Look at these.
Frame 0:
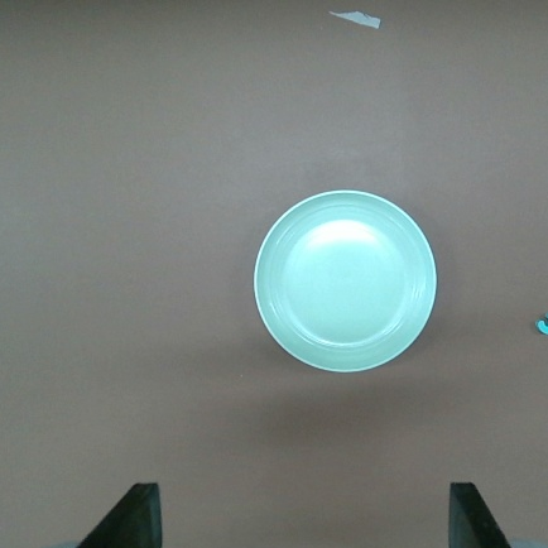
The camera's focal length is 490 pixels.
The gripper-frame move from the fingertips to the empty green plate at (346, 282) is 2.0 cm to the right, 5.8 cm up and 39.0 cm forward.
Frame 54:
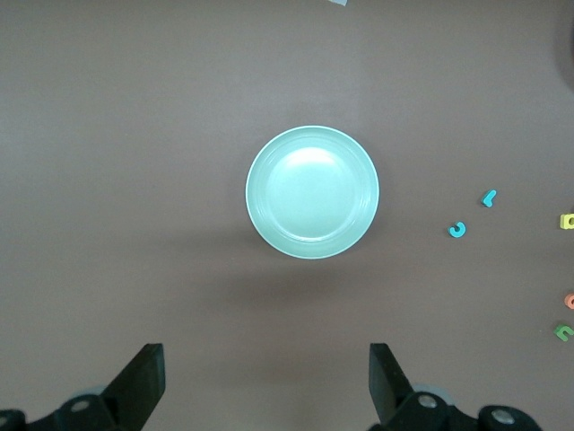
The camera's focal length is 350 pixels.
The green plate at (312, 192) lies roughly 38.3 cm from the fingertips.
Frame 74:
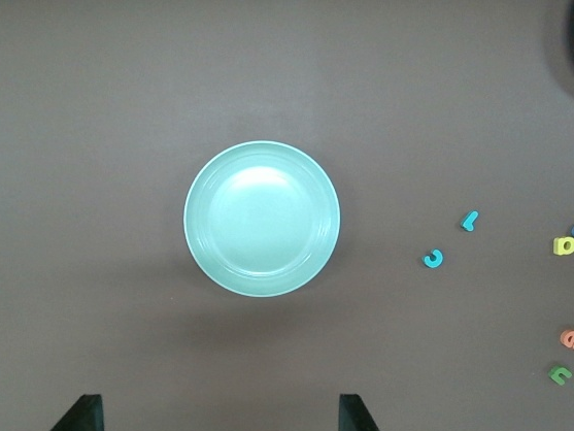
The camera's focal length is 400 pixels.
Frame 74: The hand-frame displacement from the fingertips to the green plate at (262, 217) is 2.9 cm to the right, 7.5 cm up and 36.4 cm forward.
